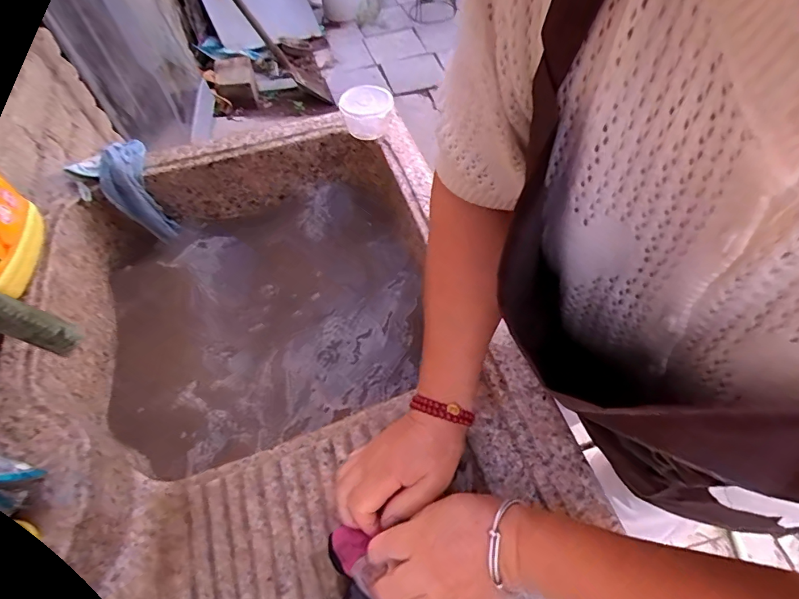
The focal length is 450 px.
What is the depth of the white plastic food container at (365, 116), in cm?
67.7
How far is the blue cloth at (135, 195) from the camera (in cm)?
68.6
